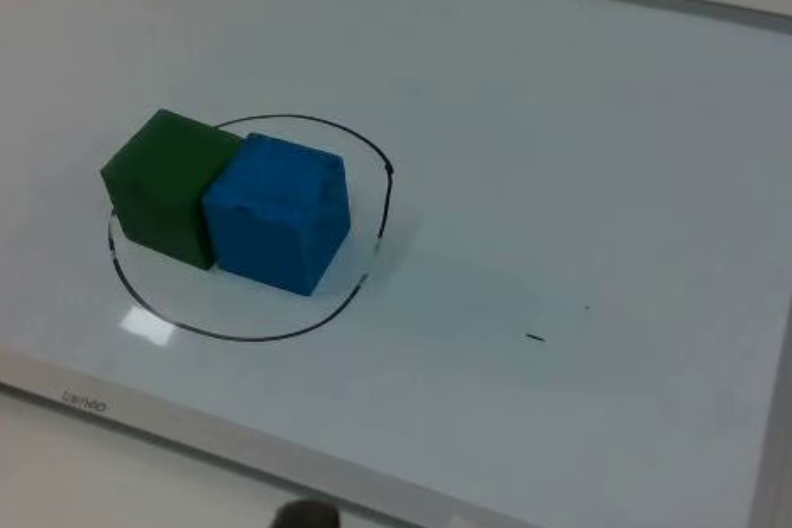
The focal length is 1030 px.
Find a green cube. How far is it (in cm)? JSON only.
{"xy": [166, 180], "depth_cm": 46.8}
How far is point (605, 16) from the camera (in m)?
0.61
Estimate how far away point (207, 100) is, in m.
0.58
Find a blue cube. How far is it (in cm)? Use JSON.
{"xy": [278, 215], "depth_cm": 44.9}
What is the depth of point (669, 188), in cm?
51.8
